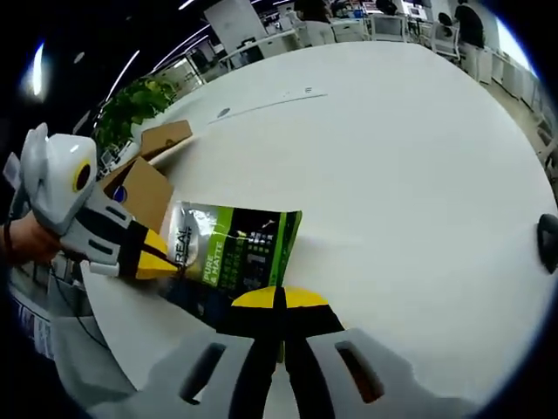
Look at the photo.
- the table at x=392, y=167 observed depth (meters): 0.16
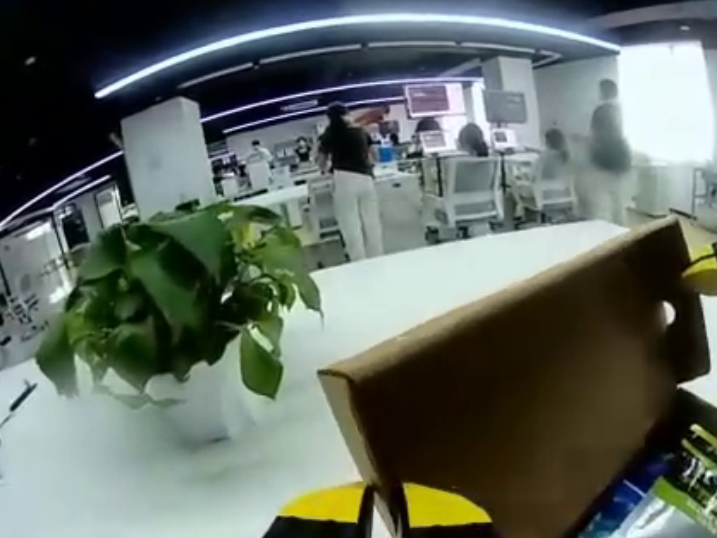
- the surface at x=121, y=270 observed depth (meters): 0.29
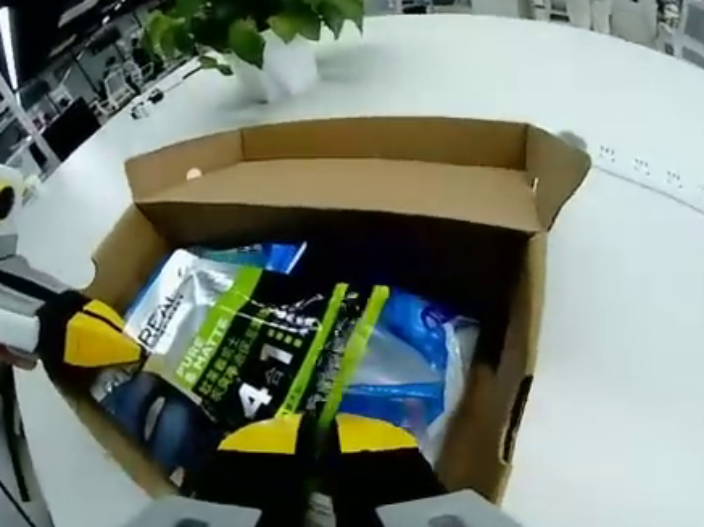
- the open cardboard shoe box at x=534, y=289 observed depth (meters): 0.11
